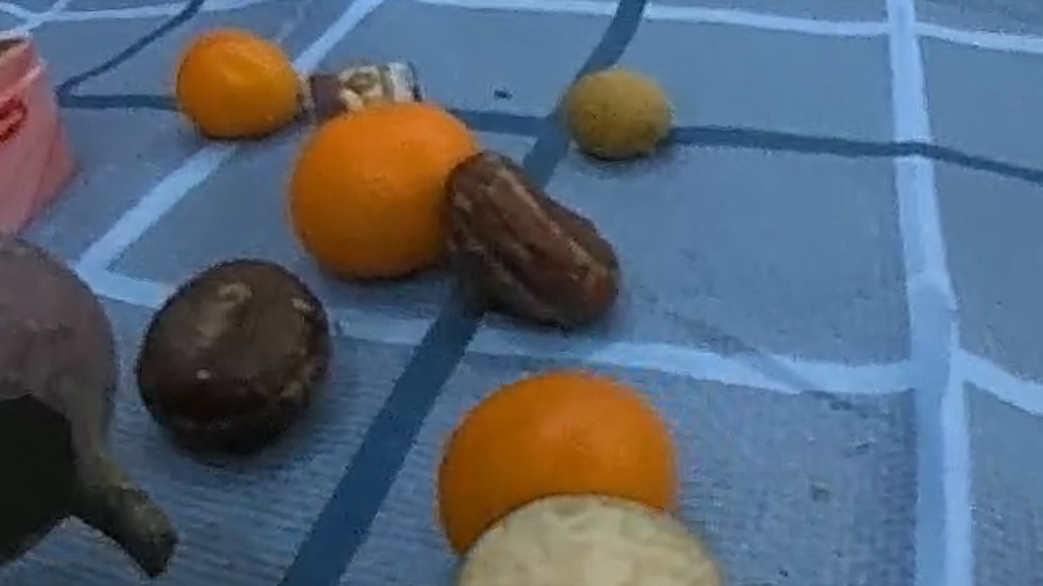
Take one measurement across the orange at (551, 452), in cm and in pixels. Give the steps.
Real span ~ 3.7 cm
Opposite edges: (438, 476), (668, 428)
Apparent span = sqrt((668 - 438)**2 + (476 - 428)**2) = 235 px
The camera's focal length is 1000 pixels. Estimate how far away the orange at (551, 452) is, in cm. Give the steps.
Distance = focal length * real span / apparent span = 1000 * 3.7 / 235 = 15.7 cm
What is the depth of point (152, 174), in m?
0.28
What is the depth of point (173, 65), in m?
0.36
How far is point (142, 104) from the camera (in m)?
0.33
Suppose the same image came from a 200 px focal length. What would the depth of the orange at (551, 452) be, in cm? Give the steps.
Distance = focal length * real span / apparent span = 200 * 3.7 / 235 = 3.1 cm
